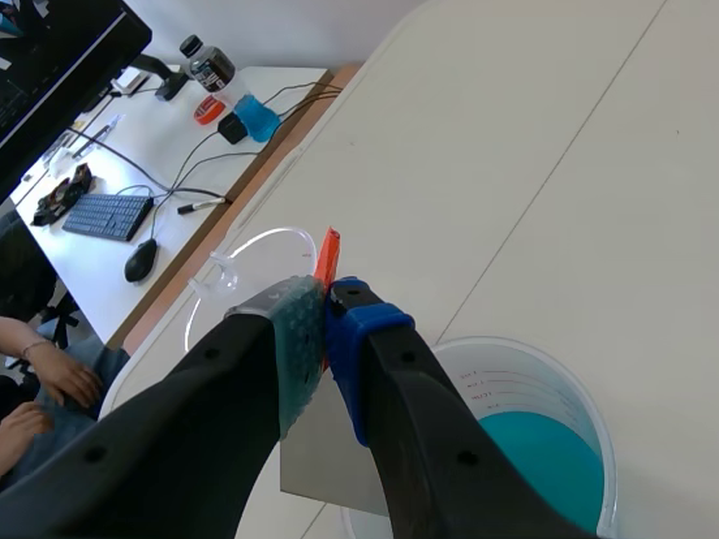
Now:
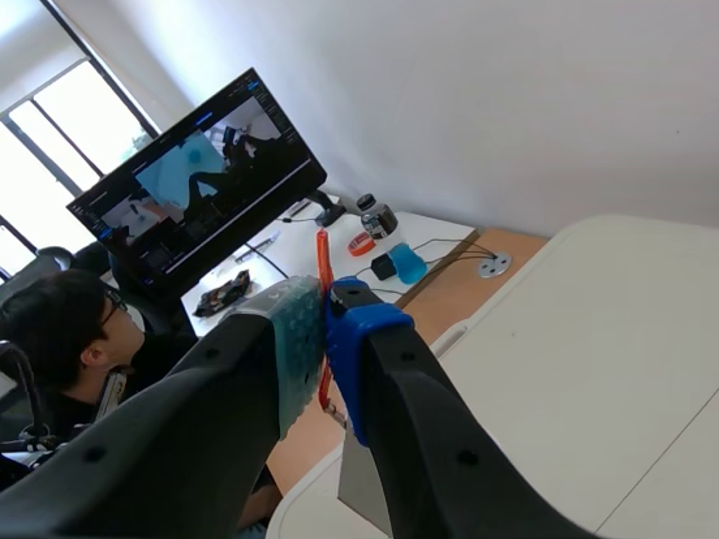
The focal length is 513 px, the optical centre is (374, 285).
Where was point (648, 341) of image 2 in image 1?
[492, 117]
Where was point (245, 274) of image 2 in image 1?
[84, 168]
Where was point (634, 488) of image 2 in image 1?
[483, 274]
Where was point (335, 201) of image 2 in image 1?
[175, 69]
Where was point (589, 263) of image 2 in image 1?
[429, 50]
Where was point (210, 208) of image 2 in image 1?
[8, 87]
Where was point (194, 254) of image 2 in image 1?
[4, 148]
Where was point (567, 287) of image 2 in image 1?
[406, 80]
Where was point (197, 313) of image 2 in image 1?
[36, 221]
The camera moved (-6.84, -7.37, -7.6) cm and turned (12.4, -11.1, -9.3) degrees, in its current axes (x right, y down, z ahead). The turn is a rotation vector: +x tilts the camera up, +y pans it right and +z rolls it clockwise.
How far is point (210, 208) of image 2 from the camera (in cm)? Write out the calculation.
In image 1: (8, 87)
Lens distortion: too large to triangulate
Depth by eye ≈ 144.4 cm
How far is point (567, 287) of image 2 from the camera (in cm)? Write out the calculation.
In image 1: (406, 80)
Lens distortion: small
Corrected for the turn = (406, 80) rotated by (-12.4, 11.1, 9.3) degrees = (527, 211)
Shift in y = 211 − 287 = -76 px
Pixels from centre = 211 − 285 = -74 px
Depth = (focal length × move down − pixels from centre × move ahead) / shift = (513 × (-7.37) − (-74) × (-7.6)) / (-76) = (-3780.81 − 562.4) / (-76) = -4343.21 / (-76) = 57.1 cm
